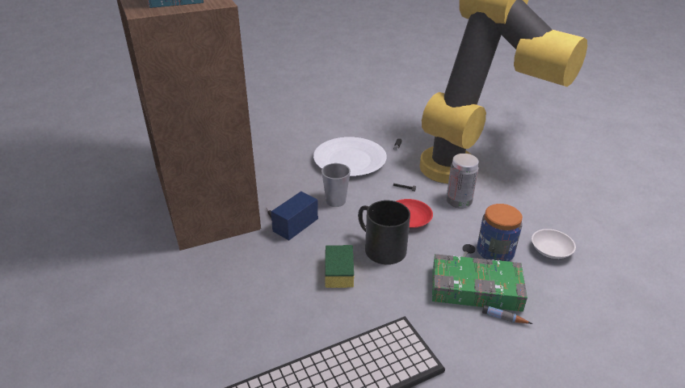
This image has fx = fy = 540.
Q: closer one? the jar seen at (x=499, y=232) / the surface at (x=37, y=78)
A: The jar seen at (x=499, y=232)
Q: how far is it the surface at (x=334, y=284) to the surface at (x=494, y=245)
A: 342 millimeters
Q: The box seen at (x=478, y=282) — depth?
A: 1056 millimeters
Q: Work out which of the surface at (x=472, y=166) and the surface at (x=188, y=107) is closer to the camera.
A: The surface at (x=188, y=107)
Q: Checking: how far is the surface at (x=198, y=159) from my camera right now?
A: 1080 millimeters
